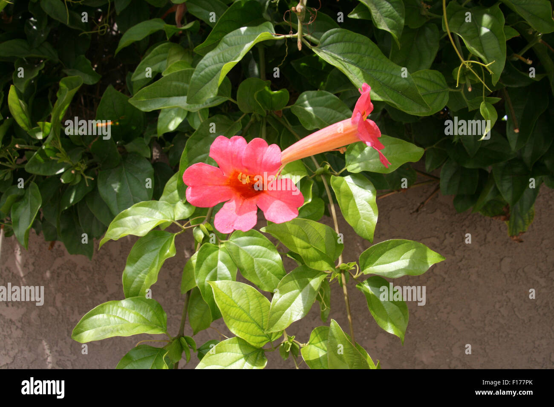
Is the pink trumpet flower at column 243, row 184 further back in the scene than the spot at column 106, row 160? no
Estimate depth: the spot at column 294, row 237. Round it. 29 cm
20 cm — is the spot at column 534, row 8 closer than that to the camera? no
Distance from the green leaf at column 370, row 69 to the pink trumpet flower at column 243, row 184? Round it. 9 cm
